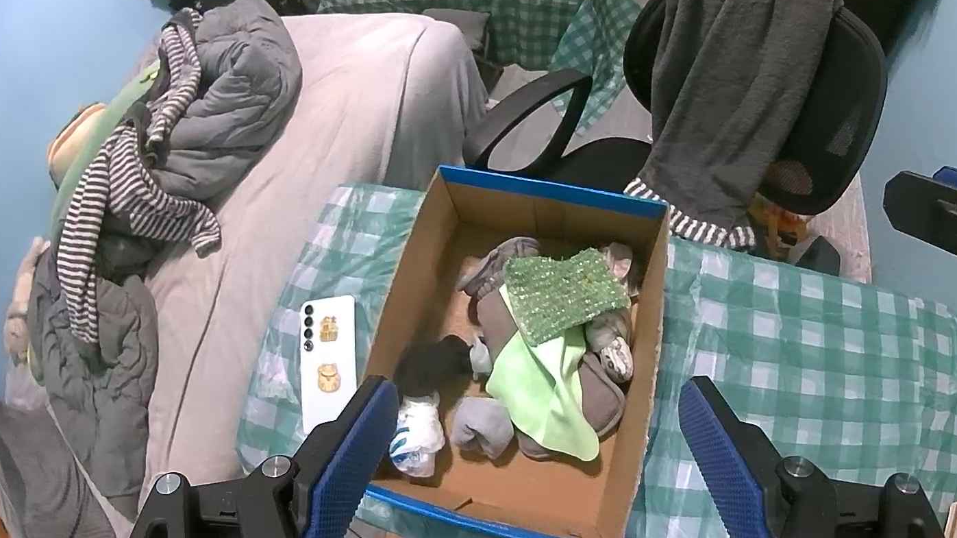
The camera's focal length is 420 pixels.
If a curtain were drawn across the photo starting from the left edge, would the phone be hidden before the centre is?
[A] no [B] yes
B
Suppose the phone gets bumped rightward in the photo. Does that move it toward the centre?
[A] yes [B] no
A
